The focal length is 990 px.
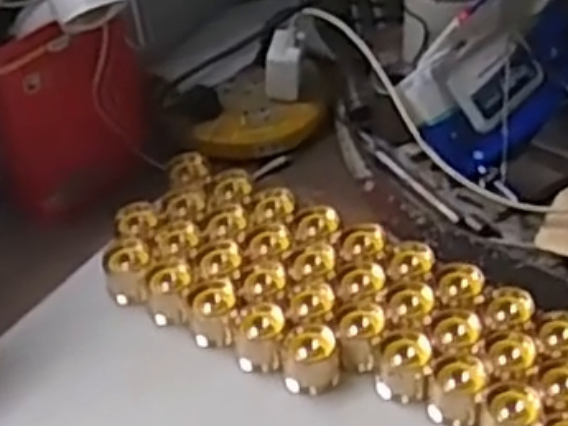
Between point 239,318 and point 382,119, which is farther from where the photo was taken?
point 382,119

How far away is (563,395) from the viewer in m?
0.666

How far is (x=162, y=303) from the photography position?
2.540ft

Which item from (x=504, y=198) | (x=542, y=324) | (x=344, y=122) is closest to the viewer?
(x=542, y=324)

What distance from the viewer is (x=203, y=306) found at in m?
0.747

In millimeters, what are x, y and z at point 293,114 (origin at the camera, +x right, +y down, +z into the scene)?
(10, -93, 942)

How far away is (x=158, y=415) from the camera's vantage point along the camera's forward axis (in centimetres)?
70.3

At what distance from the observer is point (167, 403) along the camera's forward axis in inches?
27.99

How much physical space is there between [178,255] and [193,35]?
309 mm

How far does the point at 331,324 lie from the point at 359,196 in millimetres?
183

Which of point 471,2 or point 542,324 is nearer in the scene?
point 542,324

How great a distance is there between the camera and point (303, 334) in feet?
2.353

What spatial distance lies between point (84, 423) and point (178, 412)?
6.7 centimetres

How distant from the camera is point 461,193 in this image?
0.818 m

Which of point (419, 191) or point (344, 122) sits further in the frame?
point (344, 122)

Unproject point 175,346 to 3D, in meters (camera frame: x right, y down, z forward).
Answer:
(-0.083, 0.102, 0.756)

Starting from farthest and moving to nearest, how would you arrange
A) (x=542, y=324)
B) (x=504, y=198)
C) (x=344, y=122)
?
1. (x=344, y=122)
2. (x=504, y=198)
3. (x=542, y=324)

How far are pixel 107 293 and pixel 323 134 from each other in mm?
273

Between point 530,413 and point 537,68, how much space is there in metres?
0.343

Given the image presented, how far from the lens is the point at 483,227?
80.7 cm

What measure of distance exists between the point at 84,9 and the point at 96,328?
0.800 ft

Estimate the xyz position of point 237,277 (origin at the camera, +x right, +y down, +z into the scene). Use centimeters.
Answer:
(-3.5, 5.0, 76.9)

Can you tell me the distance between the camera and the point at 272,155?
93.2 centimetres
